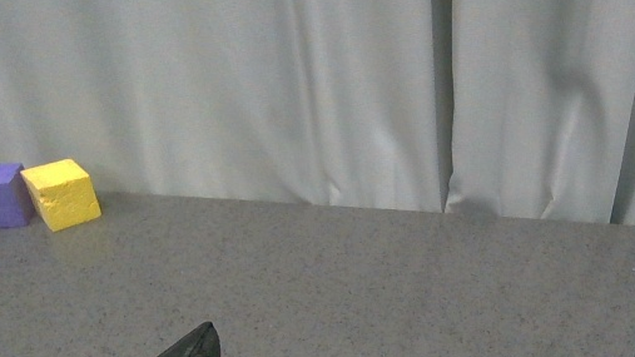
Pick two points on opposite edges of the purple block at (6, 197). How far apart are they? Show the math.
Real span ≈ 8.0 cm
Endpoints: (6, 163), (6, 227)
Apparent span = 227 − 163 = 64 px
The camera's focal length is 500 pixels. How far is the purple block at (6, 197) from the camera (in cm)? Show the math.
Depth = focal length × real span ÷ apparent span = 500 × 8.0 ÷ 64 = 62.5 cm
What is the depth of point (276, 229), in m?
0.65
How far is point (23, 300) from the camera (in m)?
0.50
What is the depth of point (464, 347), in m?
0.48
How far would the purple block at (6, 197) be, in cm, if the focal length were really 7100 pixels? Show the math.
Depth = focal length × real span ÷ apparent span = 7100 × 8.0 ÷ 64 = 887.5 cm
